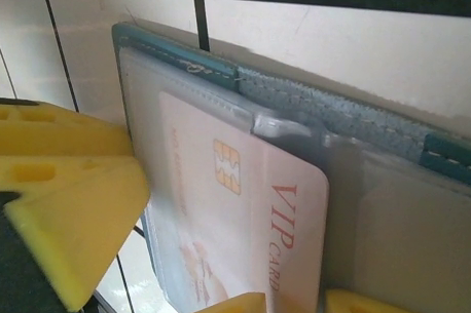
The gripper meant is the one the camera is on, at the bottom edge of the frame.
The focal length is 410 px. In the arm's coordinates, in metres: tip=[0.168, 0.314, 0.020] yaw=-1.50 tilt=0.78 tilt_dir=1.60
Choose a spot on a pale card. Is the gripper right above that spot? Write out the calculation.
Pale card: pixel (256, 208)
Going straight down, the gripper lands at: (295, 312)
Error right in the image ≈ -0.012 m
Error up in the image ≈ 0.023 m
Image right, in the arm's axes = (cos(yaw), sin(yaw)) = (cos(-1.50), sin(-1.50)) = (0.071, -0.997)
Image up, in the arm's axes = (-sin(yaw), cos(yaw)) = (0.997, 0.071)
Move = error right × image right + error up × image up = -0.012 × (0.071, -0.997) + 0.023 × (0.997, 0.071) = (0.022, 0.014) m
Goal = tip + move = (0.168, 0.314) + (0.022, 0.014) = (0.190, 0.328) m
Distance to move = √(0.022² + 0.014²) = 0.026 m
Lined up (within 0.02 m)? 0.026 ≥ 0.02, so no
